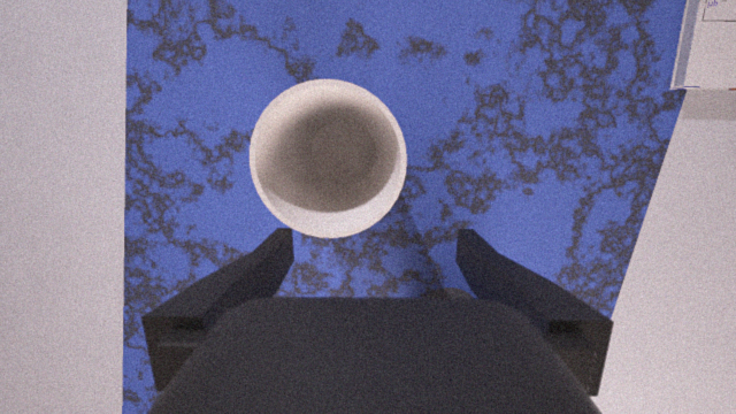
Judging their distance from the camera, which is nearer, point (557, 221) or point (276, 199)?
point (276, 199)

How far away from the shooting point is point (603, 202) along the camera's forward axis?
0.946 feet

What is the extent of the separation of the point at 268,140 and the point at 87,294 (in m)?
0.26

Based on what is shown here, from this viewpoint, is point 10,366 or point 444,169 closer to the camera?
point 444,169

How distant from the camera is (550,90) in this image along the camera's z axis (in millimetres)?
271

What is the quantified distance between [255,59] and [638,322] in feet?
1.31

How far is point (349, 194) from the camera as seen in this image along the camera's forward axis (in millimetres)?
258

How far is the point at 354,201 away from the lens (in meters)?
0.24

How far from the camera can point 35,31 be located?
0.27m

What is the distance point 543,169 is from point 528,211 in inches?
1.42

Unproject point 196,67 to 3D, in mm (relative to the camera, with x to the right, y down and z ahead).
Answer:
(-136, -110, 273)

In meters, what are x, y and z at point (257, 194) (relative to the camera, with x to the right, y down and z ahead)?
(-0.094, -0.010, 0.293)

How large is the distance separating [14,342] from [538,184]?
0.50 m

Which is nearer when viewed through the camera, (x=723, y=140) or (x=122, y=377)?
(x=723, y=140)

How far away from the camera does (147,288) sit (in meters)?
0.31

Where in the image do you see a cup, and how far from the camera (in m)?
[328,158], 0.281 m

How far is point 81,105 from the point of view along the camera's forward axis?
28.2 cm

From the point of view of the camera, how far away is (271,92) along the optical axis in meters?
0.28
